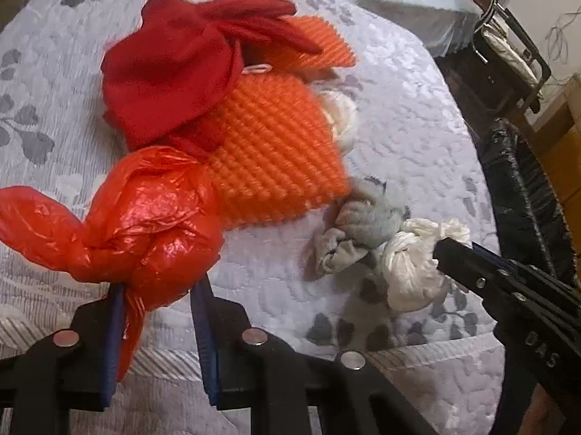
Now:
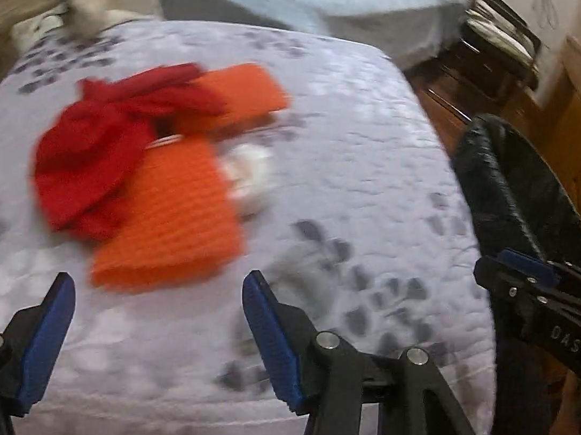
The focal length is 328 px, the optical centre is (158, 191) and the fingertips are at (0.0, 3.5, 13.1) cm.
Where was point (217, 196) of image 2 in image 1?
[321, 134]
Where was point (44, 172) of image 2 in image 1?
[125, 81]
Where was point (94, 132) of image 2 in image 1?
[191, 43]
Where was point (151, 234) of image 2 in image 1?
[257, 162]
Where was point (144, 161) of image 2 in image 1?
[237, 86]
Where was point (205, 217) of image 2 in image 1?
[313, 153]
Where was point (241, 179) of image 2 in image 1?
[338, 123]
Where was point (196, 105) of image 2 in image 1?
[292, 39]
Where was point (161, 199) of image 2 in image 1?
[260, 127]
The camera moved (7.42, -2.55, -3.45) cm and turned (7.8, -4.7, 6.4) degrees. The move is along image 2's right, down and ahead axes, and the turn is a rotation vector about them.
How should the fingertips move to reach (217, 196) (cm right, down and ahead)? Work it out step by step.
In image 1: (321, 134)
Lens distortion: too large to triangulate
Estimated depth ≈ 21.5 cm
Right of the camera = (x - centre x) × depth / focal length = (217 - 158) × 21.5 / 328 = 3.9 cm
Down from the camera = (y - centre y) × depth / focal length = (196 - 191) × 21.5 / 328 = 0.3 cm
From the fingertips = (right, down, depth) - fingertips = (3.9, 0.3, 21.5) - (0.0, 3.5, 13.1) = (3.9, -3.2, 8.4) cm
Is that point where the fingertips would close? no
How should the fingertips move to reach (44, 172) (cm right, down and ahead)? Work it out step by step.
In image 1: (125, 81)
Lens distortion: small
With the camera's turn undone = (125, 81) rotated by (-7.8, 4.7, -6.4) degrees = (144, 132)
Disparity in x = 144 - 44 = 100 px
Pixels from centre = 144 - 158 = -14 px
Depth = (focal length × move right - pixels from centre × move ahead) / disparity = (328 × 7.42 - (-14) × (-3.45)) / 100 = (2433.76 - 48.3) / 100 = 2385.46 / 100 = 23.9 cm
Right of the camera ≈ -8.6 cm
Down from the camera ≈ -1.4 cm
From the fingertips = (right, down, depth) - fingertips = (-8.6, -1.4, 23.9) - (0.0, 3.5, 13.1) = (-8.6, -4.9, 10.8) cm
Is that point where the fingertips would close? no
